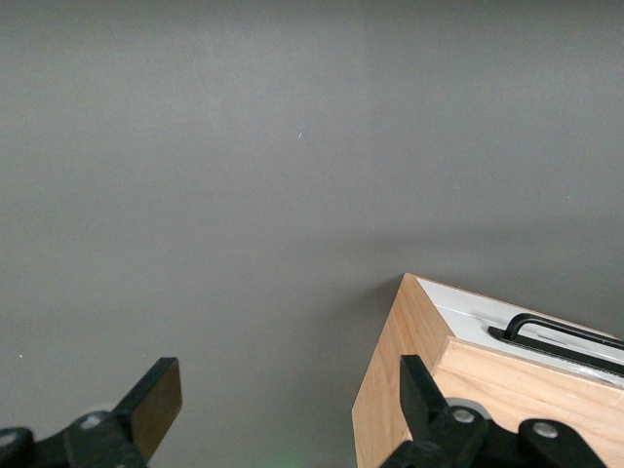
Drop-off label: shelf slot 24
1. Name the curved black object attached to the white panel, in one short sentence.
It is a handle.
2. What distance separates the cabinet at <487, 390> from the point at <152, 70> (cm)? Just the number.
57
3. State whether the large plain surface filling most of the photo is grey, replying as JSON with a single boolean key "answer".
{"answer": true}
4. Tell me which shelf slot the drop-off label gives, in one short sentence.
The drop-off label gives shelf slot 24.
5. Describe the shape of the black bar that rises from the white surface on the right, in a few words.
A long bar with a curved end
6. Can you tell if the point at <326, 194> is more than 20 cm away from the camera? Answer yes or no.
yes
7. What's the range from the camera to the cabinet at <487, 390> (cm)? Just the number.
38
